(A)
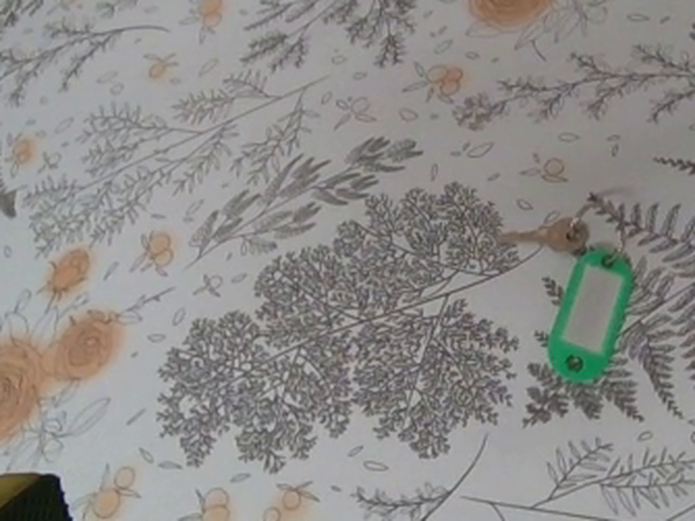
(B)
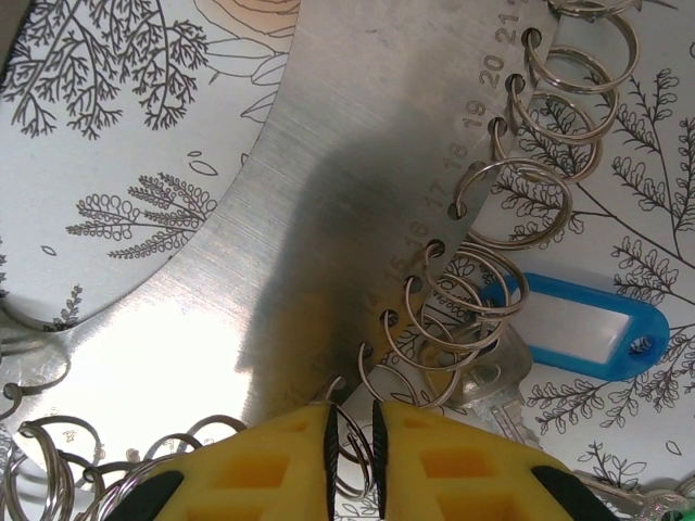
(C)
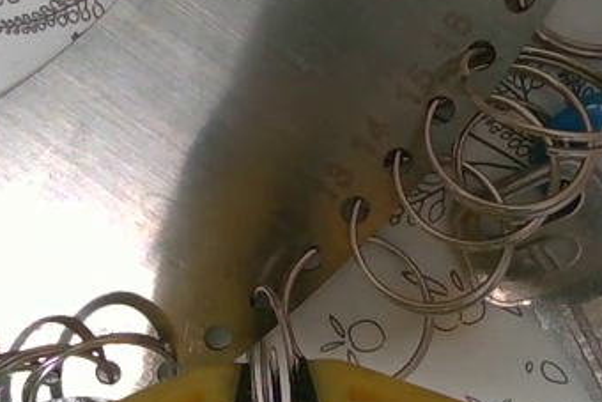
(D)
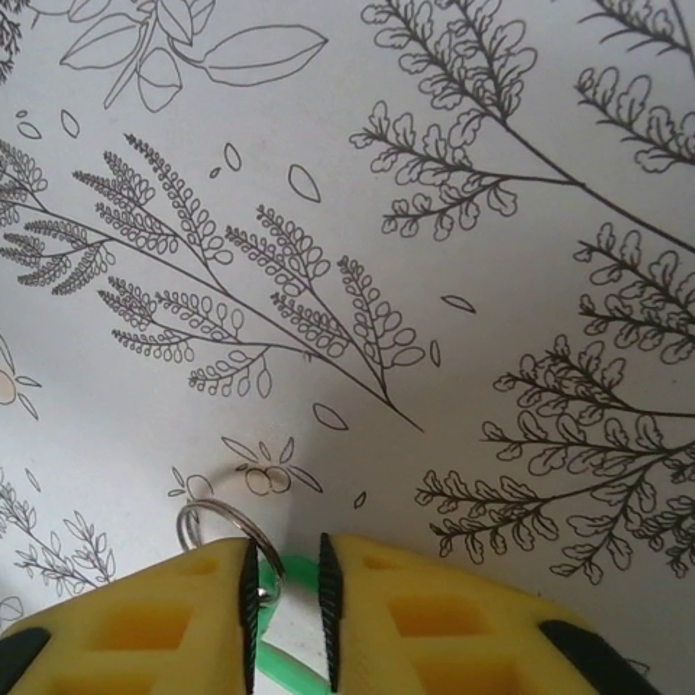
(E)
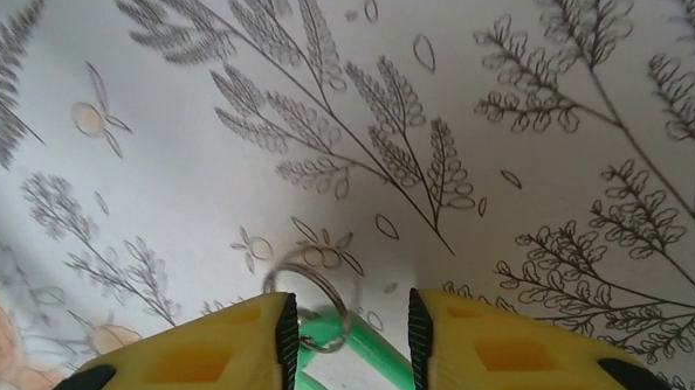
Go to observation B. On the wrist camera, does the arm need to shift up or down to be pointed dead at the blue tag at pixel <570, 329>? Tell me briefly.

Up from the camera's view.

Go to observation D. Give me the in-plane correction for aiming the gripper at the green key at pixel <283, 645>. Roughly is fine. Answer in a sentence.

It needs 0 cm left and 2 cm down.

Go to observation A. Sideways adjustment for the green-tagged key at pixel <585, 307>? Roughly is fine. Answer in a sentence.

It's 5 cm right.

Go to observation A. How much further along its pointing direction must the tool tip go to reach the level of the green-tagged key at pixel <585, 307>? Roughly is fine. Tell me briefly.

The green-tagged key at pixel <585, 307>: 18 cm.

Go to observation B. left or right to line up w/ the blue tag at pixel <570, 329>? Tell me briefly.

Going by the photo, right.

